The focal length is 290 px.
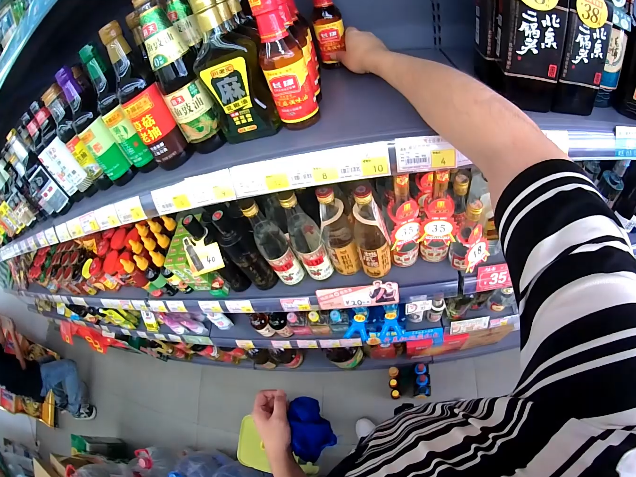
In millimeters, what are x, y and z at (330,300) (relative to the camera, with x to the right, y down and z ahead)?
(28, 143, 654)

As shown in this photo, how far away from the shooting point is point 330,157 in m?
0.324

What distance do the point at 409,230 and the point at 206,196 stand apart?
365 mm

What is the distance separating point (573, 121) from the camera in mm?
247

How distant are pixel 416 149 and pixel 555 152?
167 millimetres

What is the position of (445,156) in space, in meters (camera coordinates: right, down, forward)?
(0.144, -0.095, 0.299)

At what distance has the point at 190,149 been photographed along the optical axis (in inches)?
15.35

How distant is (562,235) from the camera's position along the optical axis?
0.127 metres

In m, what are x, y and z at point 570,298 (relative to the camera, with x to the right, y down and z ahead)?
(0.136, 0.035, 0.111)

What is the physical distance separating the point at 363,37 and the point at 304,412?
1.904ft

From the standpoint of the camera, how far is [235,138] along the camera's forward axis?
1.221 ft

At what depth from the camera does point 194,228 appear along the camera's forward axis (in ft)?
1.839

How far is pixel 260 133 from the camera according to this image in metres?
0.362

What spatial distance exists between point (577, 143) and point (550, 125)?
48 millimetres

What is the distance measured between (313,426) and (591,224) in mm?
466

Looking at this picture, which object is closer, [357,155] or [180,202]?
[357,155]

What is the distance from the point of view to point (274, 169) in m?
0.341

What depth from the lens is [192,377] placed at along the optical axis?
4.980 feet

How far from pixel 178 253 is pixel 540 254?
0.709 metres

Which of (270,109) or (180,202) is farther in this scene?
(180,202)
